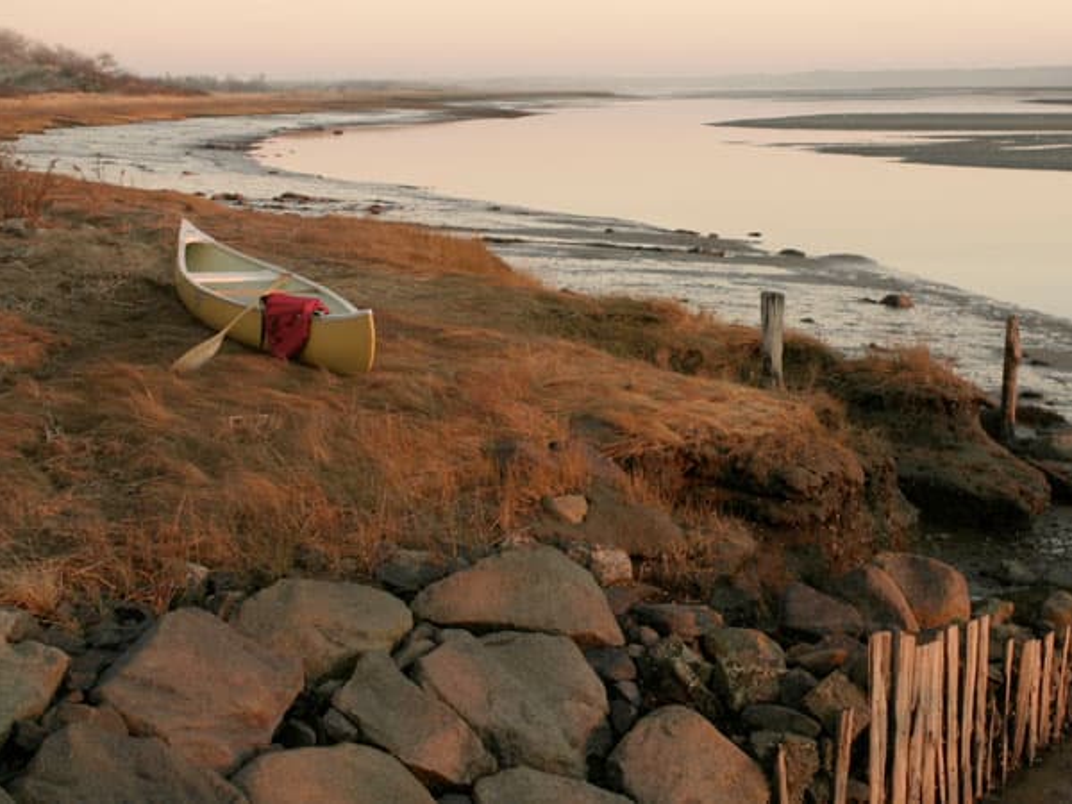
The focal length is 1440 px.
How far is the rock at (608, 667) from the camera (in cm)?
773.0
